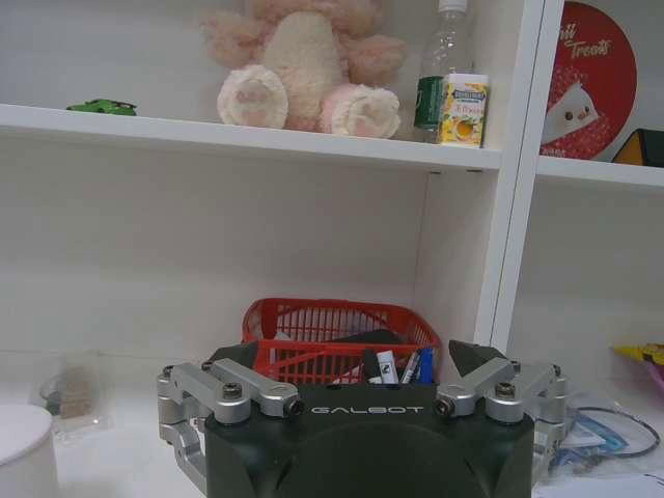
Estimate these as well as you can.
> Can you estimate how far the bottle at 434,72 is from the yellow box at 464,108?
A straight line from the yellow box at 464,108 to the bottle at 434,72 would be 2.9 inches long.
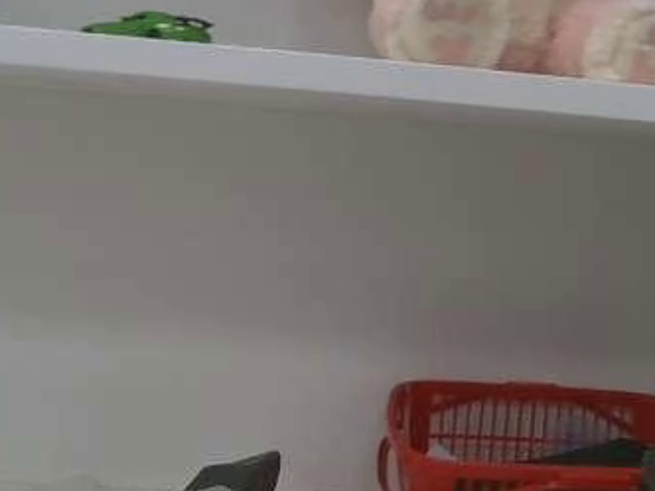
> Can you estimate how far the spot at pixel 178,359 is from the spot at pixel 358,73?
A straight line from the spot at pixel 358,73 to the spot at pixel 178,359 would be 13.8 inches long.
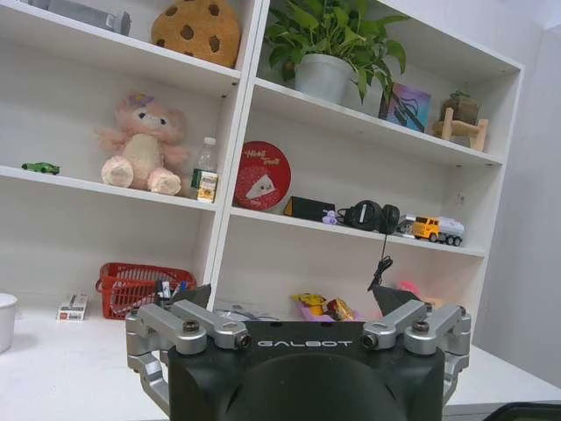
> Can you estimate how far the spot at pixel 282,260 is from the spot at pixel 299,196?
A straight line from the spot at pixel 299,196 to the spot at pixel 282,260 would be 9.5 inches long.
